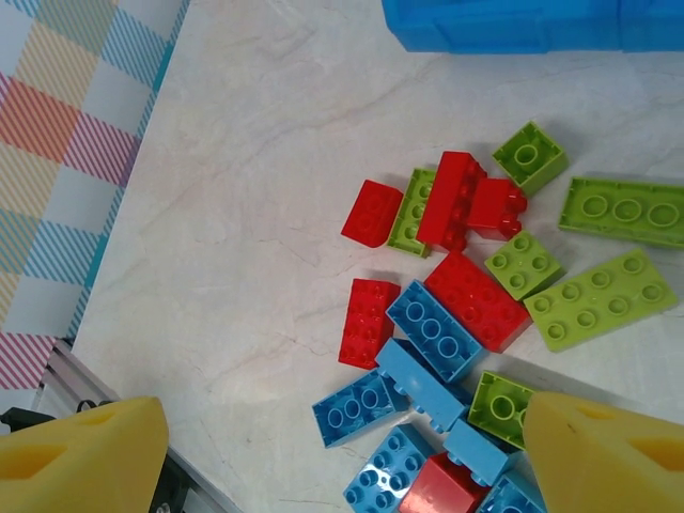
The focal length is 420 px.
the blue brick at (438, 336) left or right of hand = right
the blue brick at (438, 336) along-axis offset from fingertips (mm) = 148
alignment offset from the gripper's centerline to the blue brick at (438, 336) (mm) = 62 to the right / 89 down
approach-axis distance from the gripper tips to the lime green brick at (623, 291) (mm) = 117
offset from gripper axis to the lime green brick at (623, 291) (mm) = 145 to the right / 37 down
